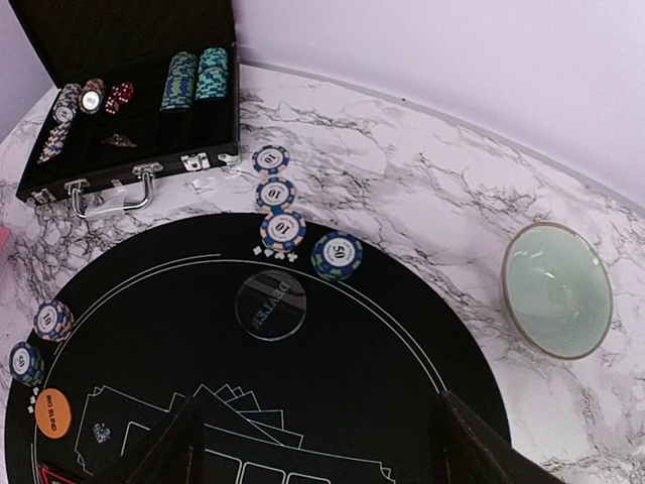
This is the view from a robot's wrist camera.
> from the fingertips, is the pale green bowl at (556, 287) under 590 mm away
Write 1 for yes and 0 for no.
1
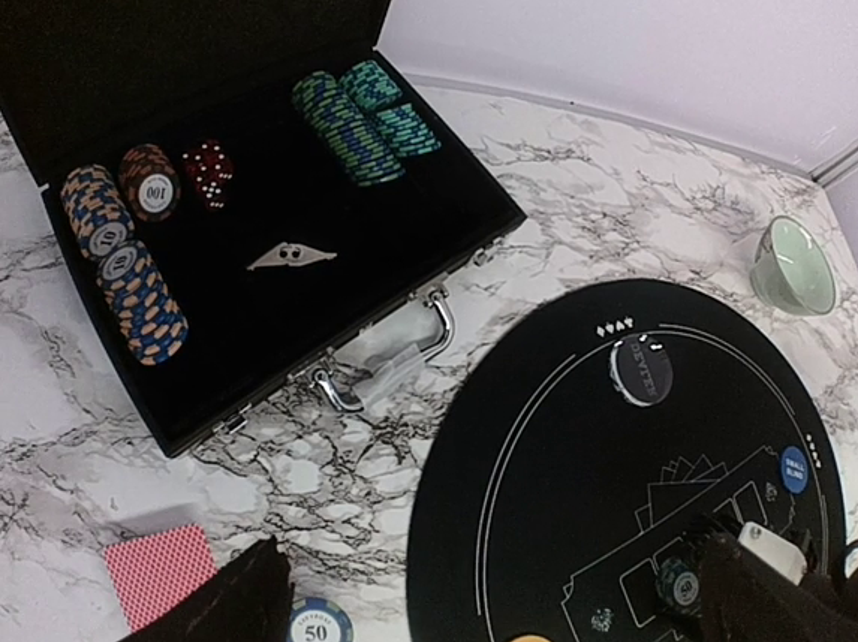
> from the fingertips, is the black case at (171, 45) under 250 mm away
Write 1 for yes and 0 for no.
0
